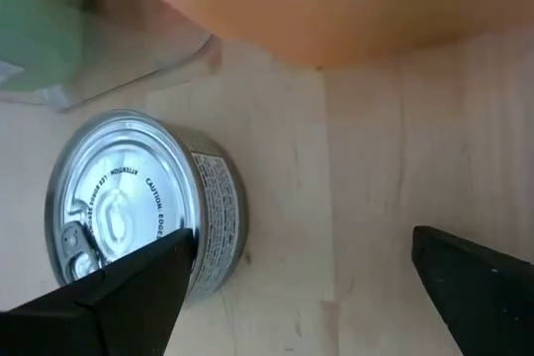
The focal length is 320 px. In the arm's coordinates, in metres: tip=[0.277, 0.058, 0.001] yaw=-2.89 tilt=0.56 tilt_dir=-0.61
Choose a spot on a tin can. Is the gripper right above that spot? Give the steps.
Tin can: at (141, 214)
Spot straight below the gripper: (310, 234)
Offset right in the picture: about -0.053 m
Offset up in the picture: about 0.008 m
Picture right, in the arm's axes = (cos(yaw), sin(yaw)) = (cos(-2.89), sin(-2.89)) = (-0.969, -0.249)
Picture up, in the arm's axes = (-sin(yaw), cos(yaw)) = (0.249, -0.969)
Move = offset right * picture right + offset up * picture up = -0.053 * (-0.969, -0.249) + 0.008 * (0.249, -0.969) = (0.053, 0.005) m
Goal = tip + move = (0.277, 0.058) + (0.053, 0.005) = (0.330, 0.063) m
Distance to move = sqrt(0.053^2 + 0.005^2) = 0.053 m
Lined up (within 0.02 m)? 0.053 >= 0.02, so no
